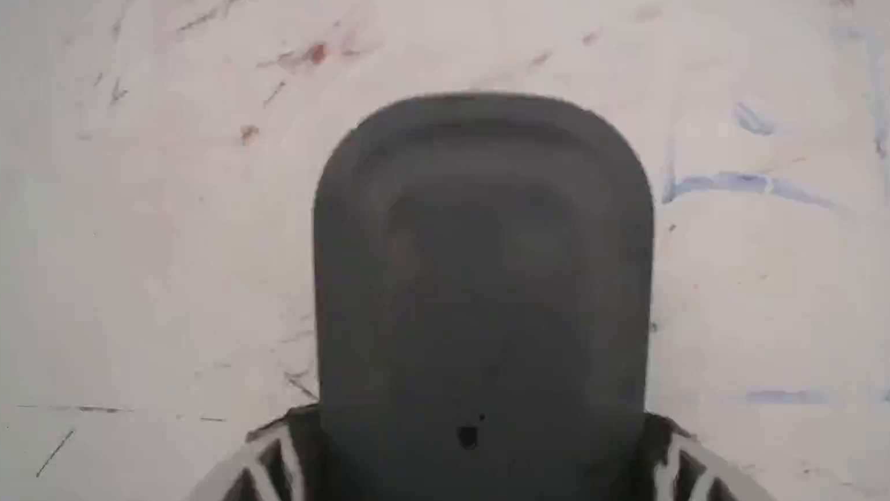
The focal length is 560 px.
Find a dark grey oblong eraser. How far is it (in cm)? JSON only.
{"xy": [480, 222], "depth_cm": 9.1}
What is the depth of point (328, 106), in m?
0.131
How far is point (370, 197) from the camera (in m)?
0.091
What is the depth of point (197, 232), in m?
0.137
